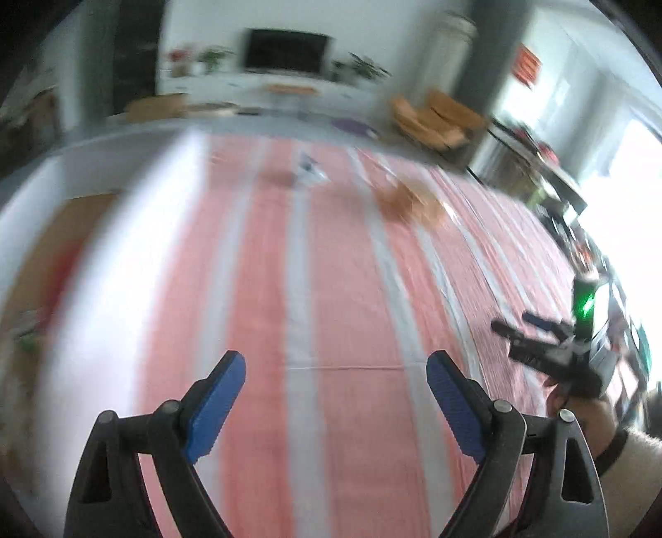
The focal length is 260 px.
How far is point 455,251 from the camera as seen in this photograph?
376 millimetres

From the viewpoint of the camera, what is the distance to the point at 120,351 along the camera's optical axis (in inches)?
5.93

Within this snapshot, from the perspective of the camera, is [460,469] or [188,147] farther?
[188,147]

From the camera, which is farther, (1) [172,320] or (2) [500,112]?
(2) [500,112]

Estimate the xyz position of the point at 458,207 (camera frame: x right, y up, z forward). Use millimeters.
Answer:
(269, 166, 487)

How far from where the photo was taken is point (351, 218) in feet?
1.186

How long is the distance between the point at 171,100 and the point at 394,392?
9.353 ft

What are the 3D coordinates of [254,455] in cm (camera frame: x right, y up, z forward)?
(-6.2, -13.2, 15.6)

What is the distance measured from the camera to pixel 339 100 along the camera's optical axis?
2.186m

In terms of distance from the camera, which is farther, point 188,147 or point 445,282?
point 445,282

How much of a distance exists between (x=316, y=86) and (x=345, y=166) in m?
2.393

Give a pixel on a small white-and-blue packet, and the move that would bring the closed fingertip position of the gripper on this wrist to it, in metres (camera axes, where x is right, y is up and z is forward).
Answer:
(308, 169), offset (-0.041, 0.213, 0.237)

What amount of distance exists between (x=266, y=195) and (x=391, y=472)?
376 millimetres

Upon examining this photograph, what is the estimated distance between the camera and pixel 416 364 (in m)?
0.238

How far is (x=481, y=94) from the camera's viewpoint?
5.570ft

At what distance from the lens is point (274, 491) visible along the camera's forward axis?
0.465 ft

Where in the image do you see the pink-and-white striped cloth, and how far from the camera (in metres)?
(343, 289), 0.279 metres

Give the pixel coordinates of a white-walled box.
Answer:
(83, 173)

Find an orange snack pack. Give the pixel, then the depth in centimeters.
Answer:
(407, 202), 36.0 centimeters

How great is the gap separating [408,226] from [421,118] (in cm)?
223.7

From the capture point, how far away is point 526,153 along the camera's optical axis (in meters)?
1.512
